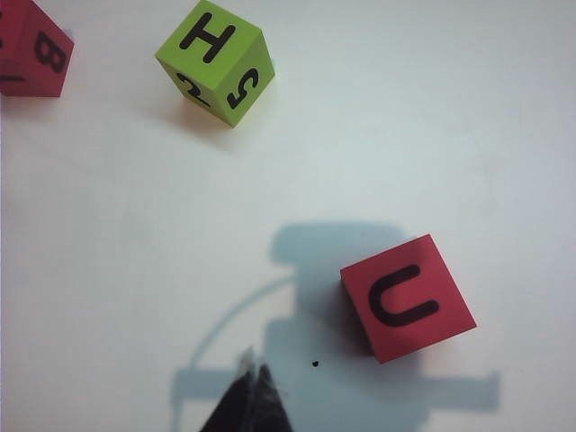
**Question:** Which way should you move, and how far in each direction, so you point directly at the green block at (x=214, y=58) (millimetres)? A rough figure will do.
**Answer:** left by 44 mm / up by 31 mm

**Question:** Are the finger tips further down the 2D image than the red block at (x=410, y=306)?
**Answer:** yes

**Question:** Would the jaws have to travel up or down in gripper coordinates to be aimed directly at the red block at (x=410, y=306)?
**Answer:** down

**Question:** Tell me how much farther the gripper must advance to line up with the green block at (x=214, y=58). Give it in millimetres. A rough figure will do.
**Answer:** 206 mm

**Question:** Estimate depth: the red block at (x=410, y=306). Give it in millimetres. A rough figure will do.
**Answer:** 203 mm

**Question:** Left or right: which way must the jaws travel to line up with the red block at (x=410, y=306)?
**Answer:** right

